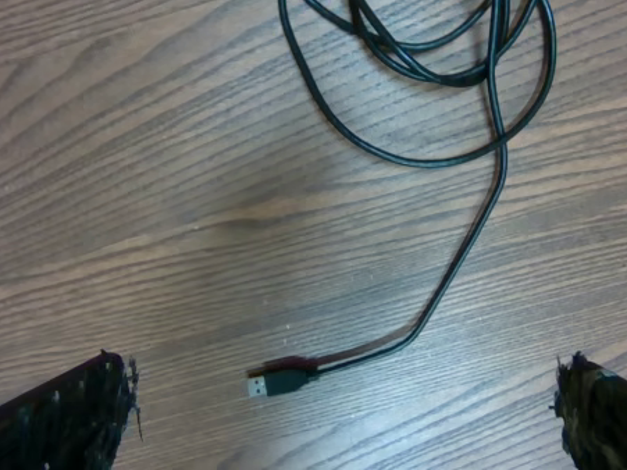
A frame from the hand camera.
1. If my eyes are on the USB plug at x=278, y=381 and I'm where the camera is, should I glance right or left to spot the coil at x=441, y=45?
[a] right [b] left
a
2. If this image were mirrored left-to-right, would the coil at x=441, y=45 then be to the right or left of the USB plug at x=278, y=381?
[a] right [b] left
b
